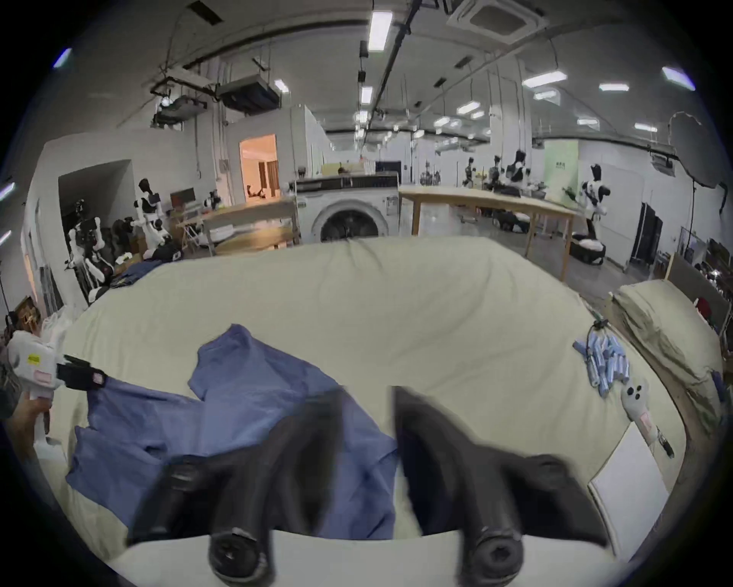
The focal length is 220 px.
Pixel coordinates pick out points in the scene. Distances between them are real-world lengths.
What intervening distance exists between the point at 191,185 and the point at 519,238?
7440mm

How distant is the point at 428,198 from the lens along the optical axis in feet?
3.73

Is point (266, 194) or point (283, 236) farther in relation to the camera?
point (266, 194)

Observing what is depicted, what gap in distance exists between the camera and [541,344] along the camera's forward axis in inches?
12.03

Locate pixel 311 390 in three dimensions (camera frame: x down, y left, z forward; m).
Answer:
(0.115, 0.065, 0.237)

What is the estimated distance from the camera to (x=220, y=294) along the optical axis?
50.8 centimetres

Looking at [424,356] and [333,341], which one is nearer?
[424,356]

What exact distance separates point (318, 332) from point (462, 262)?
0.47 metres

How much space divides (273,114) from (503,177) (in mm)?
5960

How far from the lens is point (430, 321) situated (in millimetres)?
384

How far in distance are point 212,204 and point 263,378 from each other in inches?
151.19

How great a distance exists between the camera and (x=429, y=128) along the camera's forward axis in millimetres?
6230

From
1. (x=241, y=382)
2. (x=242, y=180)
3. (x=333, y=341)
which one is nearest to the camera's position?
(x=241, y=382)

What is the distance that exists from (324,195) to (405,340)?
1026 mm

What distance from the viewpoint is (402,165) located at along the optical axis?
22.098 ft

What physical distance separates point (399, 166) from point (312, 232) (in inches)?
276.93

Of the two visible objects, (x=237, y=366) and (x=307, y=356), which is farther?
(x=307, y=356)

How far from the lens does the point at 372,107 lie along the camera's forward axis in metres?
5.89

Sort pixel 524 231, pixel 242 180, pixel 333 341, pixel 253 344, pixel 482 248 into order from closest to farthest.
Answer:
pixel 253 344 < pixel 333 341 < pixel 482 248 < pixel 524 231 < pixel 242 180

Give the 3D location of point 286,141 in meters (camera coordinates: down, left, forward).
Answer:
(-4.076, 2.139, 4.653)

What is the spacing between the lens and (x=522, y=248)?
2535 mm

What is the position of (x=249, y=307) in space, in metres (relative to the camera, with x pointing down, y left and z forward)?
(0.031, 0.266, 0.447)

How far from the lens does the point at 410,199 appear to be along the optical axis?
115.9 cm
